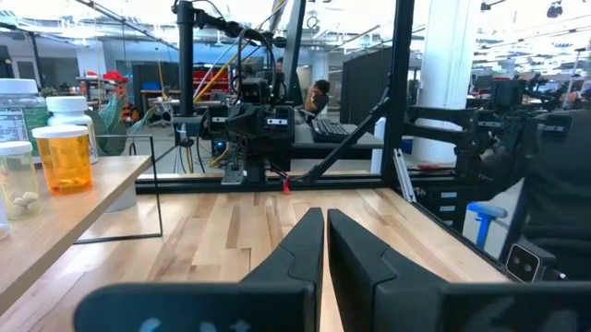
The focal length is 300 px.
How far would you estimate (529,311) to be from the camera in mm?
35

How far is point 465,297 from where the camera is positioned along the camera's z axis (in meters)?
0.035

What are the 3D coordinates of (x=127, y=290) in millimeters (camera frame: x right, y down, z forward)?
(-20, 15, 35)

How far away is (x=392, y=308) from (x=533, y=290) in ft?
0.067

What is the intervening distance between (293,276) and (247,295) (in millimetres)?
26

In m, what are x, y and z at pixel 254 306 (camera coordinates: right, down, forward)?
(-0.005, 0.017, 0.036)

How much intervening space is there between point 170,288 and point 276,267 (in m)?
0.031

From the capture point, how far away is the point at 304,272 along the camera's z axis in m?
0.062

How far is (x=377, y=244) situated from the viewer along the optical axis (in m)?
0.075

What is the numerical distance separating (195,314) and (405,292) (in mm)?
30

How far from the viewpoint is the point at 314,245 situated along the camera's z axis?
2.94 inches

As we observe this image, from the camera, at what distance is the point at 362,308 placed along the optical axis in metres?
0.064

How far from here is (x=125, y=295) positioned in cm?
3.5

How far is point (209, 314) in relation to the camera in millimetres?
36

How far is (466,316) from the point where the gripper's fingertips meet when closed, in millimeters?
75

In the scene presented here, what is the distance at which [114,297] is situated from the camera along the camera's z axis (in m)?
0.035

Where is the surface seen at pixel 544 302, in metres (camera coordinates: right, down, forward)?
(0.029, 0.016, 0.035)

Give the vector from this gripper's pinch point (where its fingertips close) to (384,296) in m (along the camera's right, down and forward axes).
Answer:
(0.005, 0.004, -0.057)

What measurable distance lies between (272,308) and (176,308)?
12 mm

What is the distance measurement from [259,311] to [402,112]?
2.567ft
